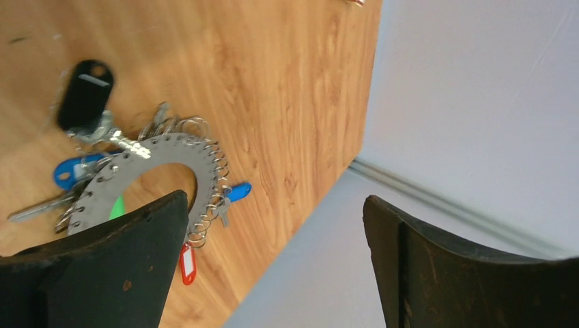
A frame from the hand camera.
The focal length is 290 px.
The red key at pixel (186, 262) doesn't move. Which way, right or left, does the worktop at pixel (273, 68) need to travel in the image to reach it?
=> left
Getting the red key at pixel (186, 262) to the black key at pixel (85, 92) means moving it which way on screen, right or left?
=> left
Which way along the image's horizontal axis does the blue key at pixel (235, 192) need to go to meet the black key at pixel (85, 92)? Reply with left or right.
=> left
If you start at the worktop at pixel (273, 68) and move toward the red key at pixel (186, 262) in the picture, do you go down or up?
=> down
